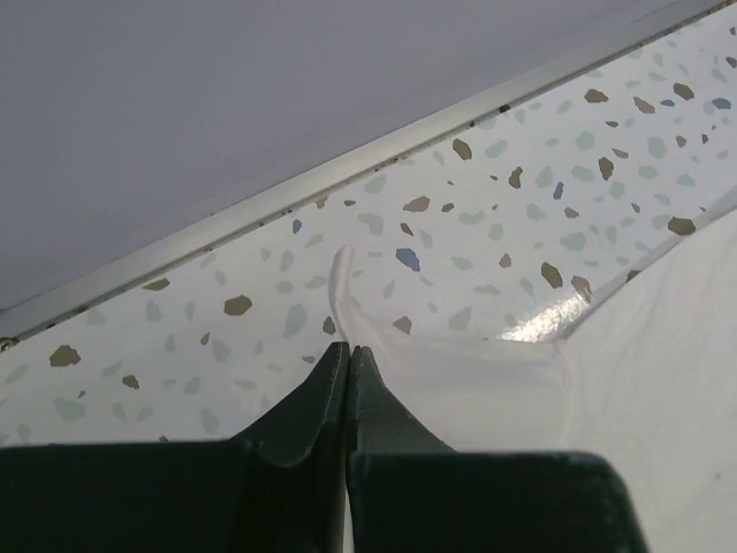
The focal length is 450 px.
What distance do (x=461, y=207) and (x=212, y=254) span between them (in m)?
0.185

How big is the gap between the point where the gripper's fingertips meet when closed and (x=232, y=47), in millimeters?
162

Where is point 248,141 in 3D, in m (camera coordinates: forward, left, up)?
(0.276, 0.079, 0.086)

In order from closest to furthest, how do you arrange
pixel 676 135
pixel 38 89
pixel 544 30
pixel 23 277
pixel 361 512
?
1. pixel 361 512
2. pixel 38 89
3. pixel 23 277
4. pixel 544 30
5. pixel 676 135

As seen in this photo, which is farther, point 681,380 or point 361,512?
point 681,380

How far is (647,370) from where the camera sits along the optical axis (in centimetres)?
30.1

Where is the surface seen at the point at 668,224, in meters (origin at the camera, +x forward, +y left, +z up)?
(0.338, -0.222, 0.043)

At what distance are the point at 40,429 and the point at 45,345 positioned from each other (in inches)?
2.12

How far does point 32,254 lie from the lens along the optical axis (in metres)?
0.266

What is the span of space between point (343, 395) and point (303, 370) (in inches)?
7.99

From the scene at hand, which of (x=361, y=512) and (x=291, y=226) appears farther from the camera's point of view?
(x=291, y=226)

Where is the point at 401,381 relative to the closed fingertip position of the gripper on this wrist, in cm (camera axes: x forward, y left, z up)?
(14.4, -2.5, -4.2)

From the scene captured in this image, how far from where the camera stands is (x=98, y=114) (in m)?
0.207

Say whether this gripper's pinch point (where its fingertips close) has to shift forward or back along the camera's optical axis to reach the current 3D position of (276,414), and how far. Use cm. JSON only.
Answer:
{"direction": "back", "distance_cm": 5.9}

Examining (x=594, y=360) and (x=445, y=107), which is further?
(x=445, y=107)

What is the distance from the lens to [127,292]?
308 mm

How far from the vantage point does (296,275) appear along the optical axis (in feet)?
1.038

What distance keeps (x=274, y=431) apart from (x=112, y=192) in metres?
0.233

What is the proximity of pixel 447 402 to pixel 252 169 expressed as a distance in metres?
0.202

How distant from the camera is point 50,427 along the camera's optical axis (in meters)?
0.279

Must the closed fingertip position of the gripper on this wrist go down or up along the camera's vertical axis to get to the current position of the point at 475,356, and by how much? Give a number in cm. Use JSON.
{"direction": "down", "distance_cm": 2.7}

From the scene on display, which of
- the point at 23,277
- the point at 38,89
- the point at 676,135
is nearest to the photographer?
the point at 38,89

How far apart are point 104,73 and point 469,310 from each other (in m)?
0.244

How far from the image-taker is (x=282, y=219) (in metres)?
0.328

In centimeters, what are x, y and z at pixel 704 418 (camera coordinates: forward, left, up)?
(29.2, -21.6, -9.1)

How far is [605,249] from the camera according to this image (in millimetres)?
329

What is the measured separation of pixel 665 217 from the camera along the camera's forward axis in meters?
0.339
